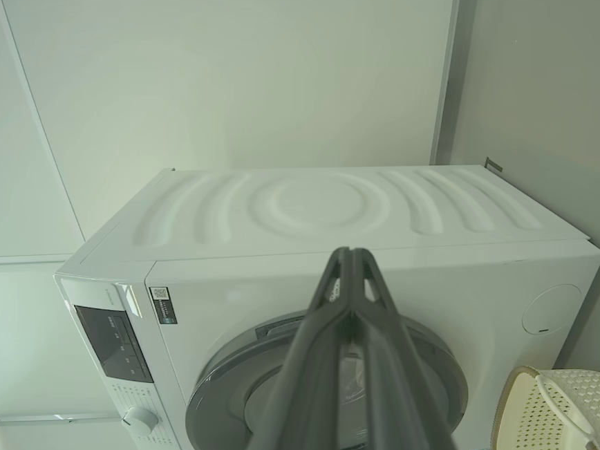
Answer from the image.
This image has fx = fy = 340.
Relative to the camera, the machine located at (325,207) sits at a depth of 593 millimeters.
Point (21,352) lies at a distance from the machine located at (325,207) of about 1309 millimeters.
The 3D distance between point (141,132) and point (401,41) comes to 717 millimeters.
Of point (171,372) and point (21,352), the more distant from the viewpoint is point (21,352).
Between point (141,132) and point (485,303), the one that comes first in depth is point (485,303).
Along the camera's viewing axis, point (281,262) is 451 millimeters out.
